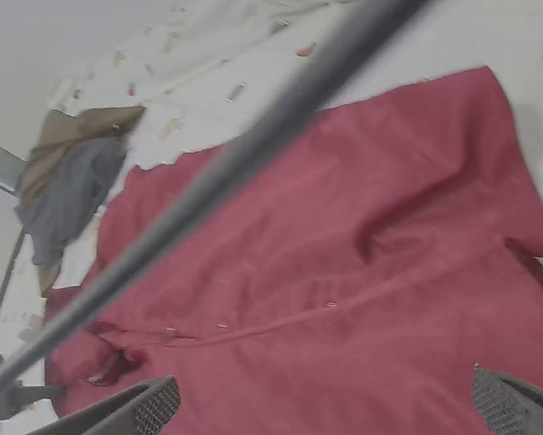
Could you figure out which of the point at [273, 289] and the point at [465, 303] is farther away? The point at [273, 289]
Could you figure out which of the point at [464, 312] and the point at [508, 432] is farther away? The point at [464, 312]
Could you figure out which of the point at [310, 244] and the point at [448, 323] is farther away? The point at [310, 244]
How far back from the lens is the point at [99, 156] in cm? Round it. 69 centimetres
